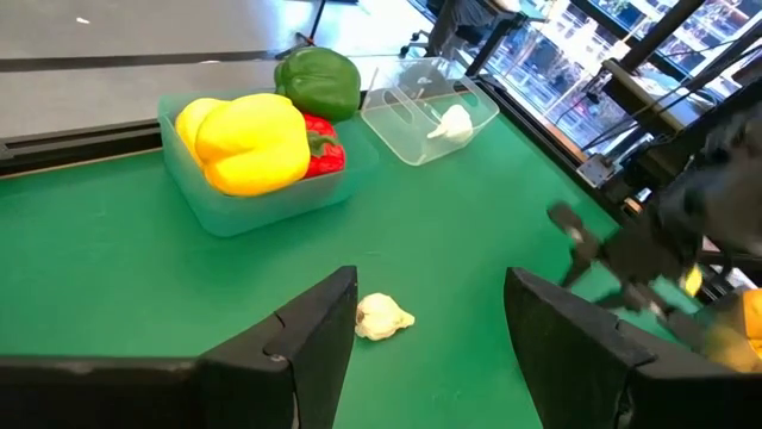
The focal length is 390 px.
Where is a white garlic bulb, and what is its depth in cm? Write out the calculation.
Pixel: (382, 317)
Edges: (367, 336), (395, 302)
Size in the image = √((395 - 367)² + (336 - 302)²) = 44 px
True size ≈ 4.0 cm
Depth = focal length · true size / size in the image = 390 · 4.0 / 44 = 35.5 cm
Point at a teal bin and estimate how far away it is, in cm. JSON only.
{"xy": [231, 215], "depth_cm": 32.6}
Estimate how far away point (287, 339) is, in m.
0.06
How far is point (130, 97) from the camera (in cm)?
150.5
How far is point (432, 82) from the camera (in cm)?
69.5
